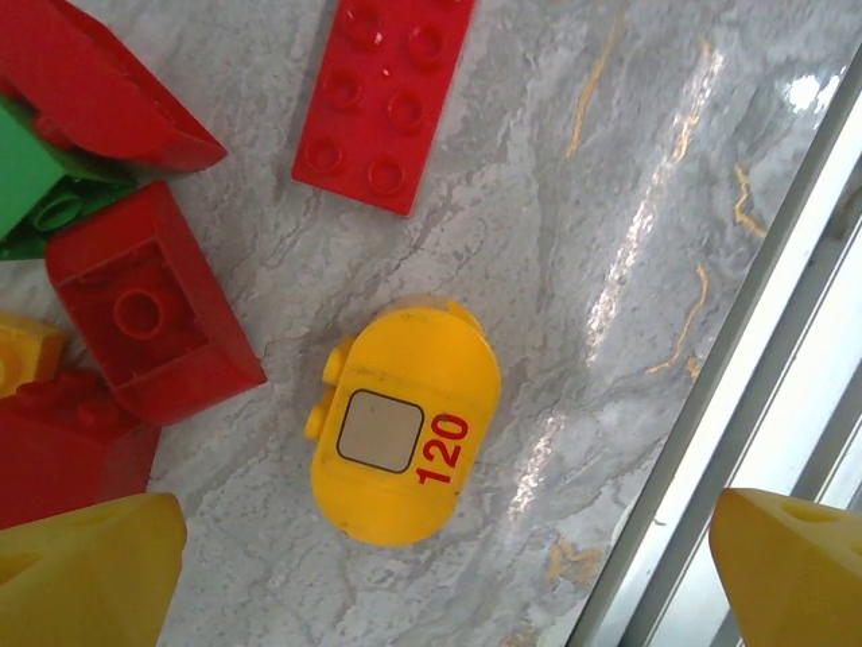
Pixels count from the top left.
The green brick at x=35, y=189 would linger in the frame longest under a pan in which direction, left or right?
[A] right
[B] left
B

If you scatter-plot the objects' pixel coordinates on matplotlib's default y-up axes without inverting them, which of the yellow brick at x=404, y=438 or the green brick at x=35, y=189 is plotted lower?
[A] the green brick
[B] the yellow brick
A

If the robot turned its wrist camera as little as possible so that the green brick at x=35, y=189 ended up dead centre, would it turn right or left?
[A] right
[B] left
B

